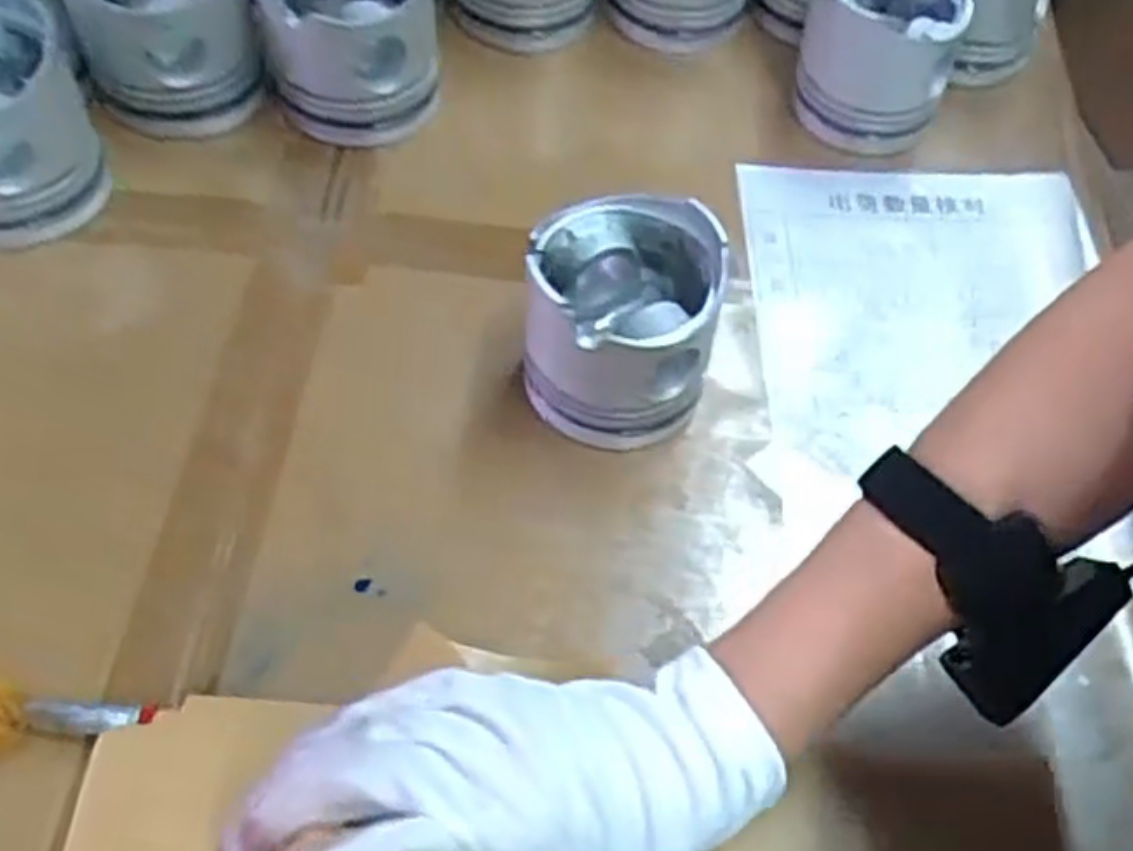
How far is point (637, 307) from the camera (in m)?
0.508
